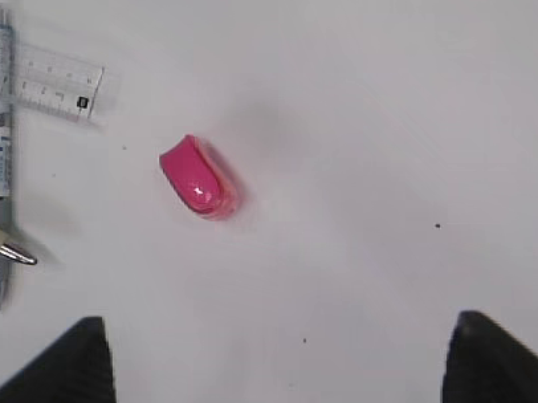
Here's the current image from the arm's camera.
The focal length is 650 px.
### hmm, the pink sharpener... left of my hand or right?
left

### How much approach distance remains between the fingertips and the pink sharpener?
roughly 15.5 centimetres

